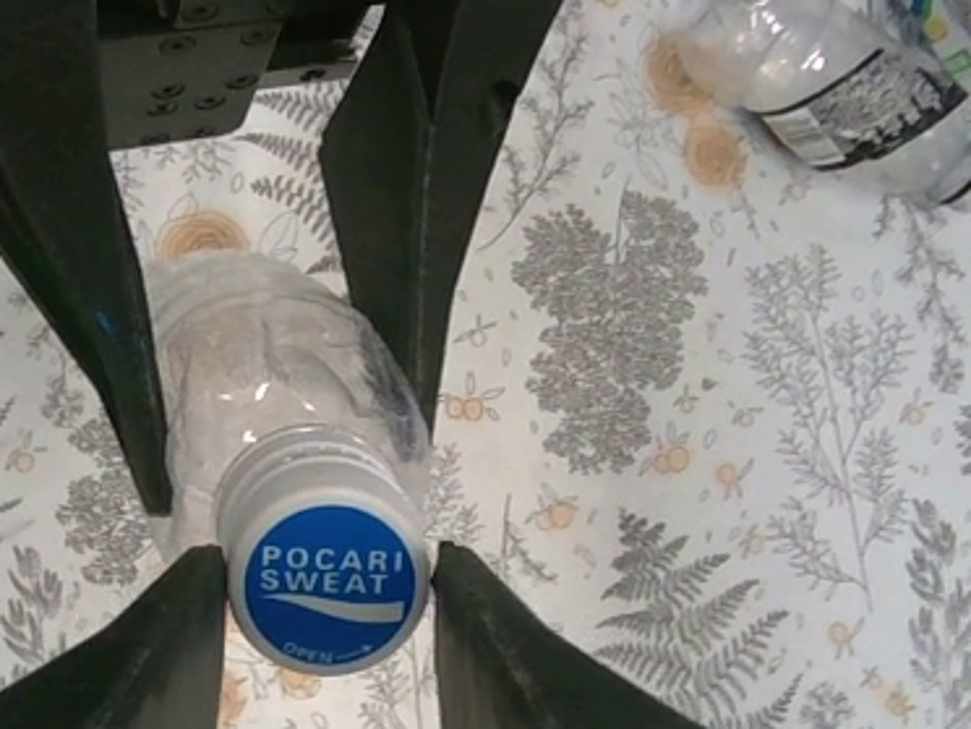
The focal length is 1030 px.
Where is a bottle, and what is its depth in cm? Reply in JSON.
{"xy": [296, 455], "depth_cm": 16.0}
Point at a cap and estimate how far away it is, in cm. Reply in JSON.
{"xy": [319, 526], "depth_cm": 14.3}
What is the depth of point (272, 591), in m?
0.142
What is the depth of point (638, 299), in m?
0.464
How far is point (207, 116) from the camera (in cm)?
21.6
